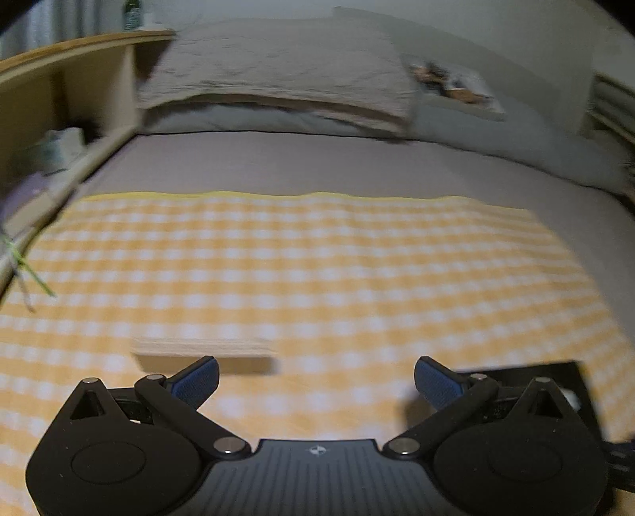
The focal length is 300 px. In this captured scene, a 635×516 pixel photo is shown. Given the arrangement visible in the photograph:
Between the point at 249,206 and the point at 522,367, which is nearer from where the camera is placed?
the point at 522,367

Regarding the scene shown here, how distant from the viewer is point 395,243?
16.49 inches

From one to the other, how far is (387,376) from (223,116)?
70.1 cm

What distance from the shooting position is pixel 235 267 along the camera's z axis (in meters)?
0.349

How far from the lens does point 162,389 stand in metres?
0.085

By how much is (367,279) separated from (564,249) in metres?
0.499

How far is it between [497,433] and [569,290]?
52.6 cm

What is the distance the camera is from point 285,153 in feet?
1.986

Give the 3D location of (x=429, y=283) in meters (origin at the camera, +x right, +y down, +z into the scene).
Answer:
(0.147, -0.008, 0.368)

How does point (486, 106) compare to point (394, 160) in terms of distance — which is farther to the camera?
point (486, 106)

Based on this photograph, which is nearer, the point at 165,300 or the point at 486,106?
the point at 165,300

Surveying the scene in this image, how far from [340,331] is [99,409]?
256 millimetres

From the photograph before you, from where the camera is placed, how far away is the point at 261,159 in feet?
1.856

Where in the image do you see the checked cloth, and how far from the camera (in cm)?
[317, 257], 38.1 cm

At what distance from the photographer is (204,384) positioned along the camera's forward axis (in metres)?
0.122

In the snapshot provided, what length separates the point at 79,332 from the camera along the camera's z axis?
9.43 inches

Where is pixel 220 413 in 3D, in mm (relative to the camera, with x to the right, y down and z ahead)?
(-82, 104, 227)

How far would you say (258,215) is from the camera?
16.66 inches
